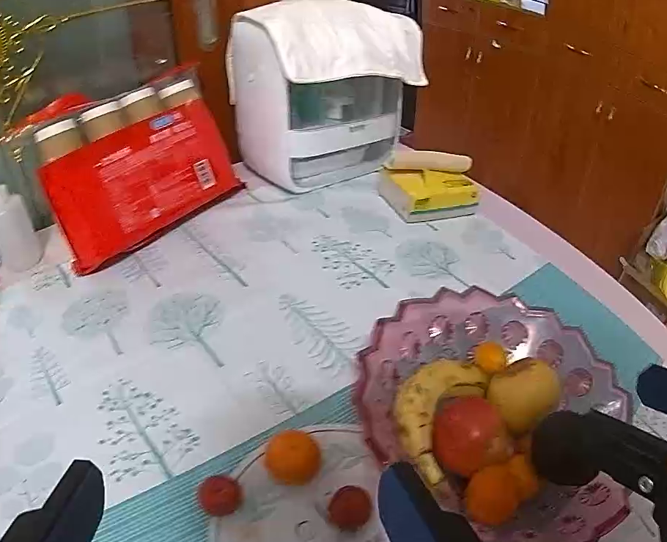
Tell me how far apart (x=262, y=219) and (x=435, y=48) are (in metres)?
1.964

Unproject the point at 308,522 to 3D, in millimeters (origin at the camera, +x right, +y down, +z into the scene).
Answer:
(-13, 194, 312)

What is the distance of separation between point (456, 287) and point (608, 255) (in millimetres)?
1650

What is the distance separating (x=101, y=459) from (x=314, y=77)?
20.60 inches

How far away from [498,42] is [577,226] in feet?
2.970

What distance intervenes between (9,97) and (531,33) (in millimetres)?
1972

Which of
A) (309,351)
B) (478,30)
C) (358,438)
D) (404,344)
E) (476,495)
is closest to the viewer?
(476,495)

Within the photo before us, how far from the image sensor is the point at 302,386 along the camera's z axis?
1.378 ft

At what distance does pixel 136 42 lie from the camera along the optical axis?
0.635 meters

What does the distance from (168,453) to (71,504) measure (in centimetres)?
30.2

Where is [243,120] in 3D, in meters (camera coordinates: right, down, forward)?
(-0.134, -0.247, 0.696)

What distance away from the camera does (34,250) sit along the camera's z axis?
0.543 m

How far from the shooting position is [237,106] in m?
0.689

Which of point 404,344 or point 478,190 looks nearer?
point 404,344

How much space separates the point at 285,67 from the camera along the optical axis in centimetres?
54.6

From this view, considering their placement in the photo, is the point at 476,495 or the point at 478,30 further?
the point at 478,30

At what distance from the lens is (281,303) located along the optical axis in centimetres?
51.2

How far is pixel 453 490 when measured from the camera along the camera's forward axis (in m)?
0.318

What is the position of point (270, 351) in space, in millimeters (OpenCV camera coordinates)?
(-64, 82, 451)

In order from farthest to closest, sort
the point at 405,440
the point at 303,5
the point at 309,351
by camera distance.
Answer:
1. the point at 303,5
2. the point at 309,351
3. the point at 405,440

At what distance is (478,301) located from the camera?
0.447m

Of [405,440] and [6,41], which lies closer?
[405,440]

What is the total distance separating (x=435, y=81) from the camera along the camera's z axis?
223.6 cm
